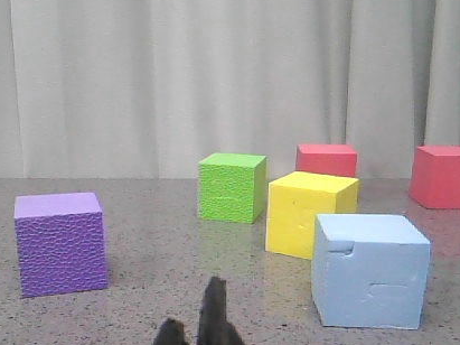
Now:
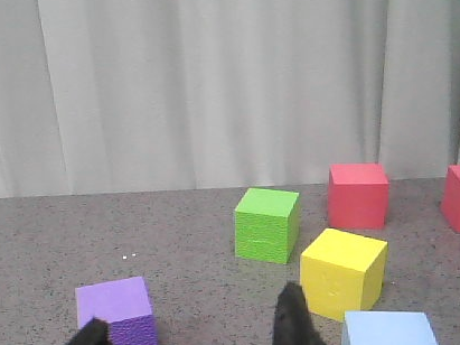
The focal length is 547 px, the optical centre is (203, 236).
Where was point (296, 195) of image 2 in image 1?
[262, 157]
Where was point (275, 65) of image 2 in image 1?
[244, 51]
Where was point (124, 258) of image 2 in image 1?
hidden
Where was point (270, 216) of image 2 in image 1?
[235, 167]
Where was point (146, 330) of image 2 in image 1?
[93, 233]
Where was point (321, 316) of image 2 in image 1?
[289, 255]
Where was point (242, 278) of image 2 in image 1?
[204, 231]
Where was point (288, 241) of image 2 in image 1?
[254, 196]
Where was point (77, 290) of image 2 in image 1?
[18, 200]
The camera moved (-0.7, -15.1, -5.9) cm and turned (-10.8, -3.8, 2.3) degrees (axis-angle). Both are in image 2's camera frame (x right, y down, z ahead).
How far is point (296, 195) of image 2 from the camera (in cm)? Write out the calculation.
Same point in image 1: (262, 157)
Lens distortion: small
Without the rotation = (262, 157) rotated by (10.8, 3.8, -2.3) degrees = (297, 43)
Shift in y = 43 - 195 = -152 px
Pixels from centre = 43 - 236 = -193 px
Depth = (focal length × move down - pixels from centre × move ahead) / shift = (547 × (-15.1) - (-193) × (-5.9)) / (-152) = (-8259.7 - 1138.7) / (-152) = -9398.4 / (-152) = 61.8 cm
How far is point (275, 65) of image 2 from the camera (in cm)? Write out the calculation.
Same point in image 1: (244, 51)
Lens distortion: small
Without the rotation = (244, 51) rotated by (10.8, 3.8, -2.3) degrees = (276, -78)
Shift in y = -78 - 65 = -143 px
Pixels from centre = -78 - 236 = -314 px
Depth = (focal length × move down - pixels from centre × move ahead) / shift = (547 × (-15.1) - (-314) × (-5.9)) / (-143) = (-8259.7 - 1852.6) / (-143) = -10112.3 / (-143) = 70.7 cm
